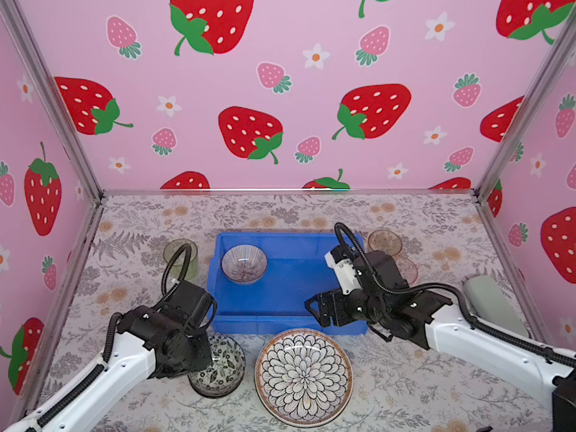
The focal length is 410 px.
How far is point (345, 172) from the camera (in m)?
1.234
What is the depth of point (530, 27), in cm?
90.1
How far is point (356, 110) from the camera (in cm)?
106.8
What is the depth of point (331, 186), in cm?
128.0
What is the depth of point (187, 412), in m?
0.841
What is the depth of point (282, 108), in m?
1.062
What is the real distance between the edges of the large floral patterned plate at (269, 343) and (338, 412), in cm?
19.7
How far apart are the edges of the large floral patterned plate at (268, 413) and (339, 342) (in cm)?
20.9
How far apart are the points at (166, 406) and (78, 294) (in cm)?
37.9
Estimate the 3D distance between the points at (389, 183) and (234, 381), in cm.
76.5
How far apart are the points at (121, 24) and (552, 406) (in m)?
1.014
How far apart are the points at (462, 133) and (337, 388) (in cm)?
76.6
